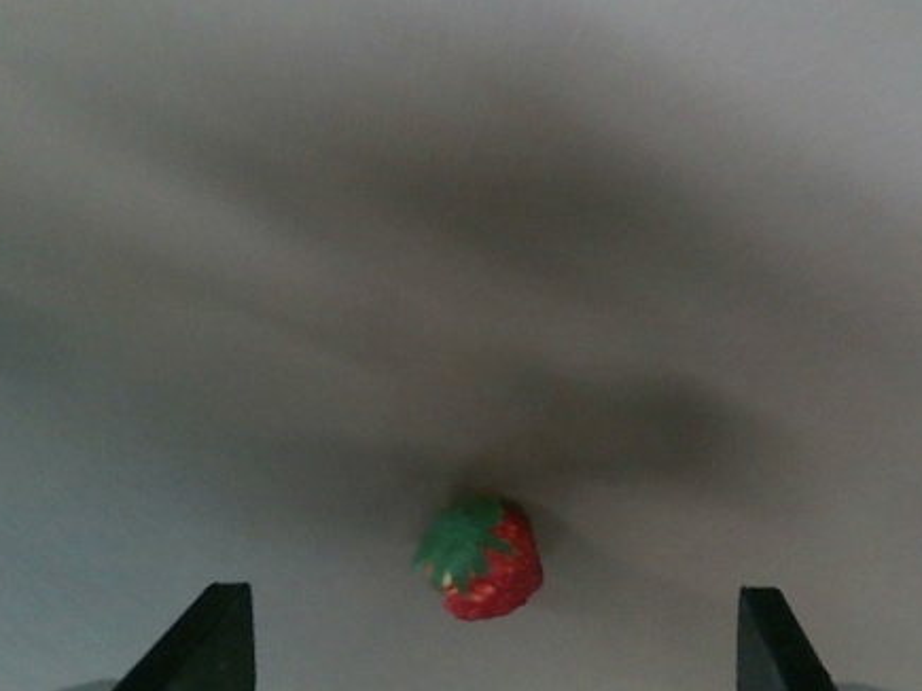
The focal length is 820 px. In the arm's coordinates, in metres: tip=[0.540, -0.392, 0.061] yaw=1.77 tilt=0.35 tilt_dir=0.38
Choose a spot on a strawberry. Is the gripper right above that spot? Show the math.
Strawberry: pixel (482, 558)
Going straight down, the gripper lands at: (493, 423)
Error right in the picture ≈ -0.004 m
Error up in the picture ≈ -0.027 m
Picture right, in the arm's axes = (cos(yaw), sin(yaw)) = (cos(1.77), sin(1.77)) = (-0.198, 0.980)
Picture up, in the arm's axes = (-sin(yaw), cos(yaw)) = (-0.980, -0.198)
Move = error right * picture right + error up * picture up = -0.004 * (-0.198, 0.980) + (-0.027) * (-0.980, -0.198) = (0.027, 0.001) m
Goal = tip + move = (0.540, -0.392) + (0.027, 0.001) = (0.567, -0.391) m
Distance to move = sqrt(0.027^2 + 0.001^2) = 0.027 m
Lined up (within 0.02 m)? 0.027 >= 0.02, so no
